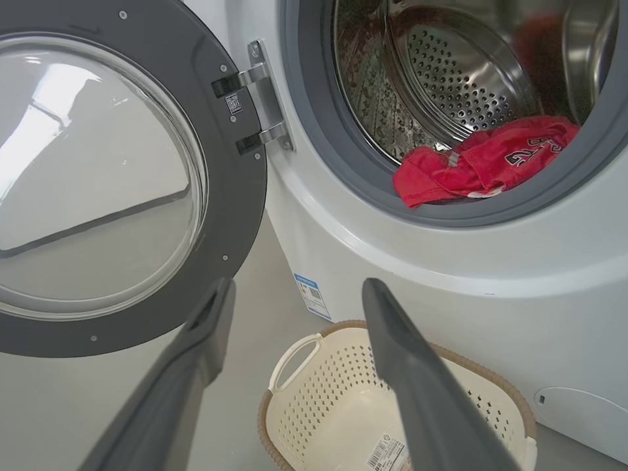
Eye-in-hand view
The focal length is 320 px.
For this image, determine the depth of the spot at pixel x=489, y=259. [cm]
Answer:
34.0 cm
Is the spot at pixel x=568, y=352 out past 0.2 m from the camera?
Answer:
Yes
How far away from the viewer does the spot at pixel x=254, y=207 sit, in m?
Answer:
0.445 m
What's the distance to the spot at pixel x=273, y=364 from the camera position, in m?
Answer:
0.610 m
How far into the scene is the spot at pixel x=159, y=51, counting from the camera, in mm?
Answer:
320 mm
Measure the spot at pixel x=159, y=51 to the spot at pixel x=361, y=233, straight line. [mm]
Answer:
323 mm
